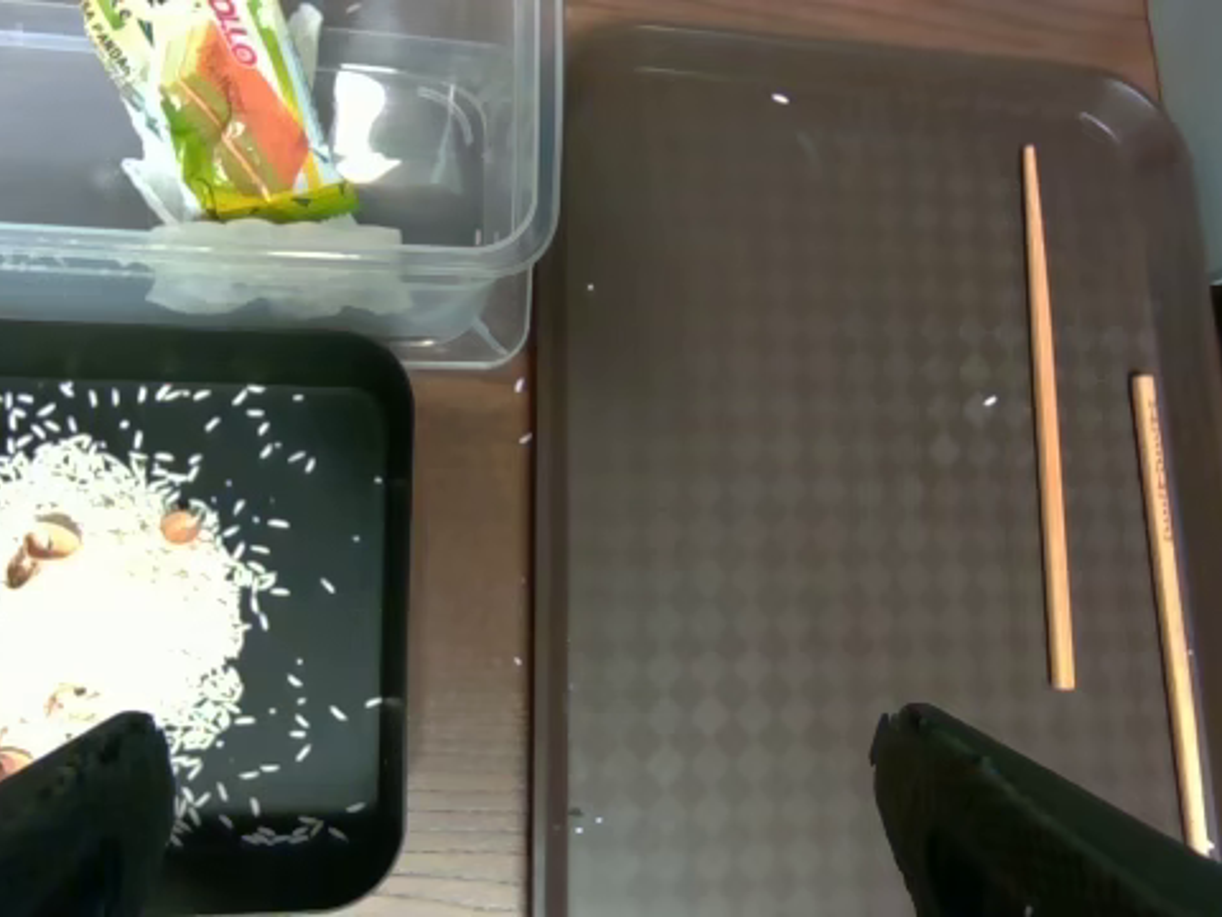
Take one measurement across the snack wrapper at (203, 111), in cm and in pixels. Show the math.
Actual size ≈ 5.5 cm
Edges: (141, 134), (301, 75)
Size in the image = √((301 - 141)² + (134 - 75)²) = 171 px
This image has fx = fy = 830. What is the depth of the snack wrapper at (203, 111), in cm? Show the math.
Depth = focal length × actual size / size in the image = 830 × 5.5 / 171 = 26.7 cm
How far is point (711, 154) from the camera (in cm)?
35.7
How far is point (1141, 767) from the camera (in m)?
0.333
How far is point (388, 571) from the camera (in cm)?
31.1
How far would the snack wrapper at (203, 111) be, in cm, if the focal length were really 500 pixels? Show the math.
Depth = focal length × actual size / size in the image = 500 × 5.5 / 171 = 16.1 cm
